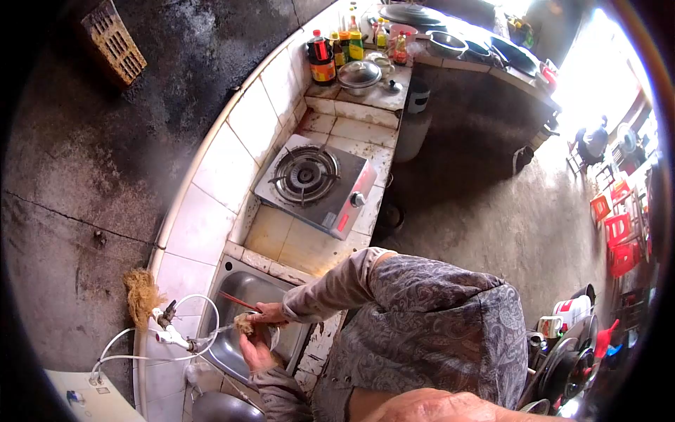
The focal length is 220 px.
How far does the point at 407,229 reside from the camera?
1.368 m

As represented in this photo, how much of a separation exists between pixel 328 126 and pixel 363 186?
39.4 cm

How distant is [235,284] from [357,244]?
0.478 m

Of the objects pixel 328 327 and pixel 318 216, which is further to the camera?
pixel 318 216

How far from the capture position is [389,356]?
7.32 inches

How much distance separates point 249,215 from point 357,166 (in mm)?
449

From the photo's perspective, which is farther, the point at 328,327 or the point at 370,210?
the point at 370,210

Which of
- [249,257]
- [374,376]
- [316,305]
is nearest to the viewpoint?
[374,376]

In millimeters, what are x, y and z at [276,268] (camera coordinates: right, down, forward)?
(-179, 191, 639)

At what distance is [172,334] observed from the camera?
288 millimetres

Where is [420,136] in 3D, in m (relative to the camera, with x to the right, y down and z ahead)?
(0.571, -0.467, 1.312)

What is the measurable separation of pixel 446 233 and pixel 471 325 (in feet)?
4.643

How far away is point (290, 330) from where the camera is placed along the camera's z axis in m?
0.656

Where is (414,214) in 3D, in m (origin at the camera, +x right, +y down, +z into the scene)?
(0.533, 0.046, 1.374)

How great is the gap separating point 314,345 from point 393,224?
0.961 metres

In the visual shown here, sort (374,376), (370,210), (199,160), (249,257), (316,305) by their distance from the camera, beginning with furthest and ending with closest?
1. (370,210)
2. (249,257)
3. (199,160)
4. (316,305)
5. (374,376)

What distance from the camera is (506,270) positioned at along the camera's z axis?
1.205m

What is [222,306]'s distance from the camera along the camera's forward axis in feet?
2.352

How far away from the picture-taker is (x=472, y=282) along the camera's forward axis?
0.518ft

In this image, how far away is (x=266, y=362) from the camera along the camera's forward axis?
1.273 ft

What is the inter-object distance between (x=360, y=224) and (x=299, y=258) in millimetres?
255

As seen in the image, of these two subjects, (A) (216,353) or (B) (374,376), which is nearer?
(B) (374,376)

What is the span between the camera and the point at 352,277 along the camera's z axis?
37.7 cm
